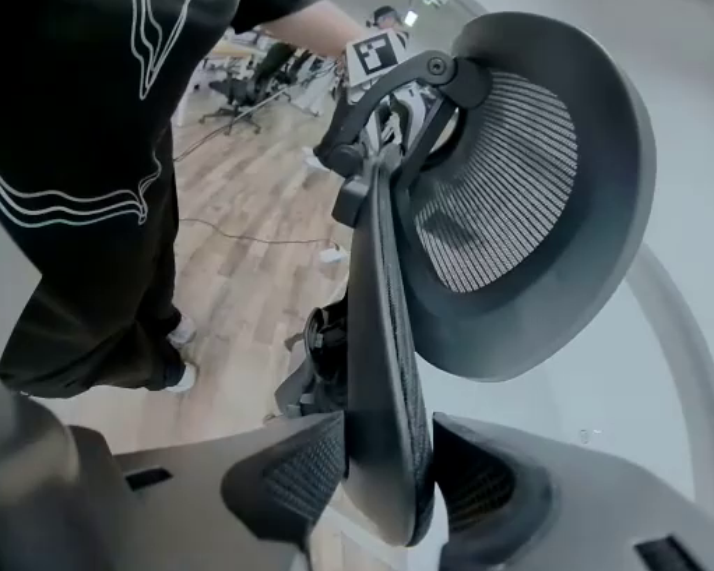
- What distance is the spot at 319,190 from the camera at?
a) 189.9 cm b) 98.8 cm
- a
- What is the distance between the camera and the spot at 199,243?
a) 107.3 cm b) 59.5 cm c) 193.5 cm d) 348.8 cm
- a
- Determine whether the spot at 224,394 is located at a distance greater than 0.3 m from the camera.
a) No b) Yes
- b
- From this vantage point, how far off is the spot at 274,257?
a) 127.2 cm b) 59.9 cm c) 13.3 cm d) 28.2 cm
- a
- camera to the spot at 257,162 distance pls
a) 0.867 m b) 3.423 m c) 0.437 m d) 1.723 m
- d
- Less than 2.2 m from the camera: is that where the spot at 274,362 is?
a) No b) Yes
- b
